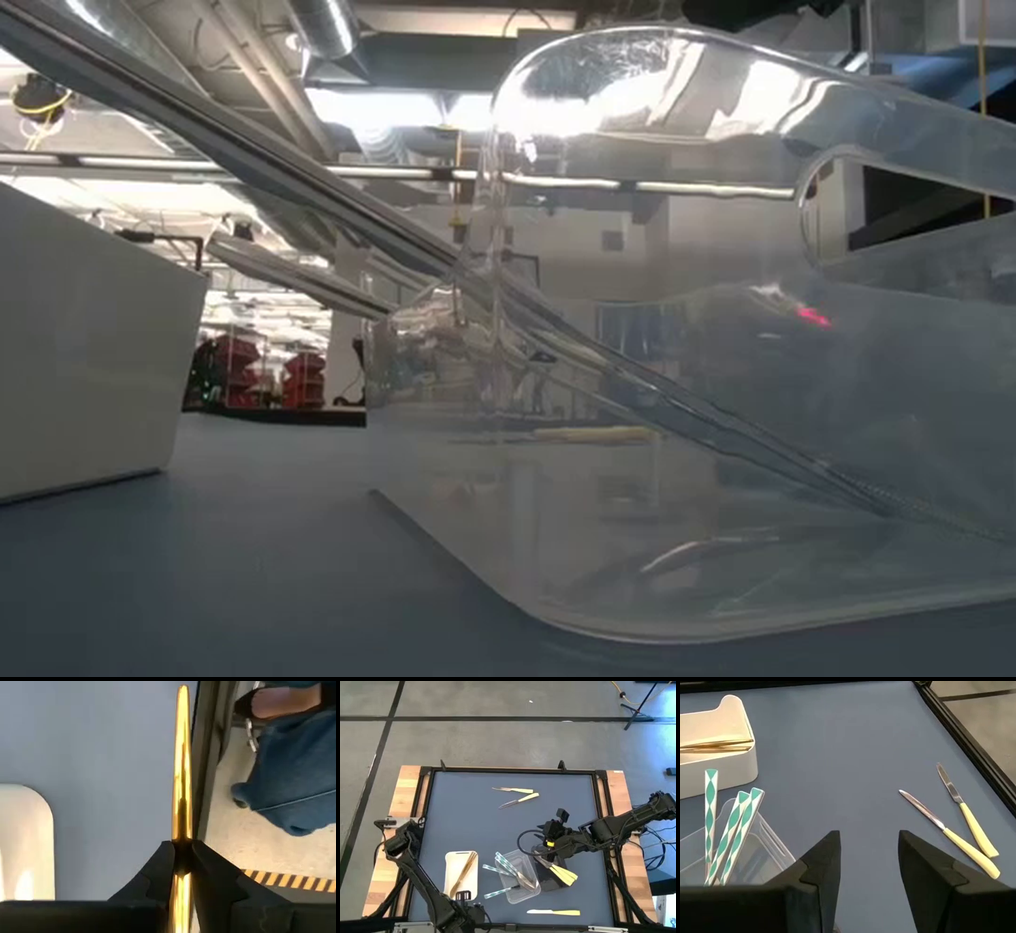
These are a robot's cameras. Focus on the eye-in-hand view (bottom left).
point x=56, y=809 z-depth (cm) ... 16
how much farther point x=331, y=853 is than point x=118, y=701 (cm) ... 95
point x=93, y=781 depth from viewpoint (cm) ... 16
